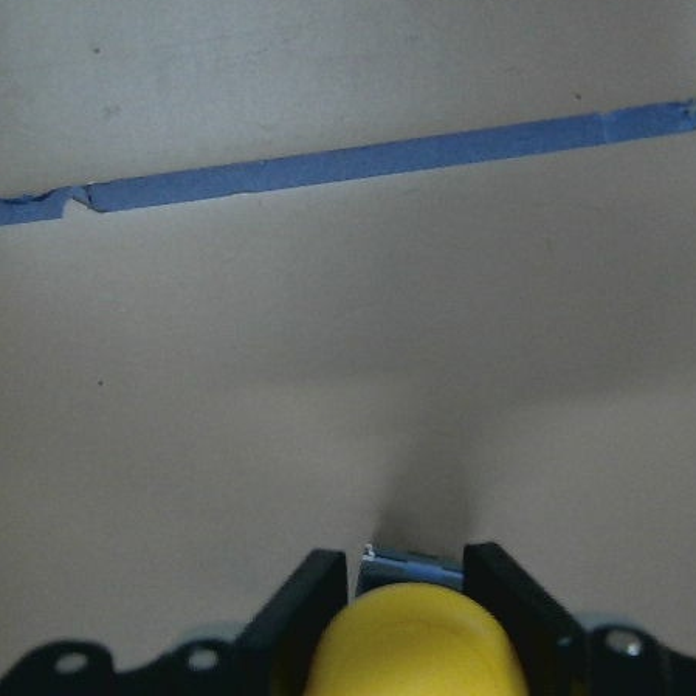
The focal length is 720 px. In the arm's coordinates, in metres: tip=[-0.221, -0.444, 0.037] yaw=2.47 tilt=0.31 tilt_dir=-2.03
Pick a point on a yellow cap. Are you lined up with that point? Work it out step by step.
Yellow cap: at (413, 637)
Where the gripper would land: (402, 562)
Gap right in the image ≈ 0.002 m
Gap up in the image ≈ -0.002 m
Image right, in the arm's axes = (cos(yaw), sin(yaw)) = (cos(2.47), sin(2.47)) = (-0.783, 0.622)
Image up, in the arm's axes = (-sin(yaw), cos(yaw)) = (-0.622, -0.783)
Move = gap right × image right + gap up × image up = 0.002 × (-0.783, 0.622) + (-0.002) × (-0.622, -0.783) = (0.000, 0.003) m
Target = tip + move = (-0.221, -0.444) + (0.000, 0.003) = (-0.221, -0.441) m
Length of the move = √(0.000² + 0.003²) = 0.003 m
Lined up (within 0.02 m)? 0.003 < 0.02, so yes
